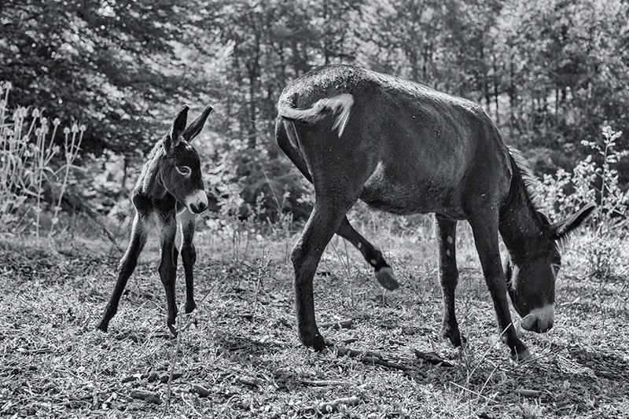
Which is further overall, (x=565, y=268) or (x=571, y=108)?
(x=571, y=108)

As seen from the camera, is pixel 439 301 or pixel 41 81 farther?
pixel 41 81

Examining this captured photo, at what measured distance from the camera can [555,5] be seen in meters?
18.2

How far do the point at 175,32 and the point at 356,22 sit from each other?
6.69 meters

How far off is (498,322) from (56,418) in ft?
8.68

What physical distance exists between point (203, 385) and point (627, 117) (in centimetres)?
1724

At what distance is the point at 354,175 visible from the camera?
3490 mm

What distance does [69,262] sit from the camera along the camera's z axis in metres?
5.85

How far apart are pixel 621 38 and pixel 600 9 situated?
45.8 inches

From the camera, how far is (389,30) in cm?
1745

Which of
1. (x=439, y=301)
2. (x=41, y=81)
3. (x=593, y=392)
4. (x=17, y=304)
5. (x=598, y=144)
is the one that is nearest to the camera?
(x=593, y=392)

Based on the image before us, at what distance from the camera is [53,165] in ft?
38.0

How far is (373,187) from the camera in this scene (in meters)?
3.75

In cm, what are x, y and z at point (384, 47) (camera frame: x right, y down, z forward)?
(205, -477, 1755)

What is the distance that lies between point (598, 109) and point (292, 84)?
642 inches

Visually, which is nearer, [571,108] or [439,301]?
[439,301]

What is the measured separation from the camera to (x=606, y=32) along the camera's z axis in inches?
679

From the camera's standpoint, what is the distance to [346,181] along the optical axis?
348 centimetres

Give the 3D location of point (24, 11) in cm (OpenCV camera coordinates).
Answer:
(-573, -392, 1177)

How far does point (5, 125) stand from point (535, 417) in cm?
582

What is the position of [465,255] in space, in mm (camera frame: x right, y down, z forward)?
(1933, 582, 7602)

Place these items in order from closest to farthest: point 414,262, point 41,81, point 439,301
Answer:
point 439,301
point 414,262
point 41,81

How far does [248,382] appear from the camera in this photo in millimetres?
3021
